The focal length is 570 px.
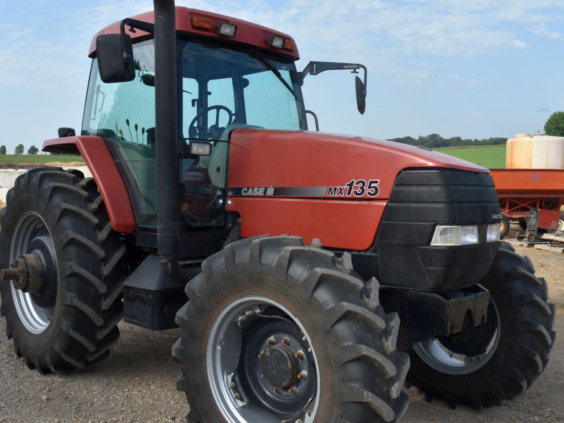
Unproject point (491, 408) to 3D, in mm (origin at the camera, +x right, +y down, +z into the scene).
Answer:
(1389, 1306, 3840)

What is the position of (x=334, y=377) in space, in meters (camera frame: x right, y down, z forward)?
(0.23, 0.71, 2.46)

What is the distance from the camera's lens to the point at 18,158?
164 feet

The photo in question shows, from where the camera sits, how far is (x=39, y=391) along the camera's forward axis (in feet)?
12.5

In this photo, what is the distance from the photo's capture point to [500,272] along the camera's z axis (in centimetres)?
373

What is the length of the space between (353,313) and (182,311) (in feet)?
3.25

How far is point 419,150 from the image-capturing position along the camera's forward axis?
314cm

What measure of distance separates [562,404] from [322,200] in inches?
89.9

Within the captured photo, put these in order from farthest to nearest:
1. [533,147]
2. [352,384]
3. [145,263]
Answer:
[533,147] → [145,263] → [352,384]

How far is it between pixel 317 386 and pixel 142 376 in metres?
1.95

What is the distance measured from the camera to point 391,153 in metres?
2.96

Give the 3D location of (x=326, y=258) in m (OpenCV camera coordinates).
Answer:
(0.20, 0.21, 2.63)

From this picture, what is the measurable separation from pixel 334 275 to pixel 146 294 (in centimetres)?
156

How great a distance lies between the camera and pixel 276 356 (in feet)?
9.35

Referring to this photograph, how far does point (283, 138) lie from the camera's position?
3365 millimetres

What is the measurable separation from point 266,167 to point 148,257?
1060mm

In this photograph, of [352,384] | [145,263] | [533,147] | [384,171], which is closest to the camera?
[352,384]

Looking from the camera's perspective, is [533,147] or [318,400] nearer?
[318,400]

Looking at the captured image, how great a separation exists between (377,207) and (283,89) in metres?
1.60

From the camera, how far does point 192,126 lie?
12.2ft

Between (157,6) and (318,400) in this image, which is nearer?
(318,400)

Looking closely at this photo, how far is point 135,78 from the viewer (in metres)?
3.95
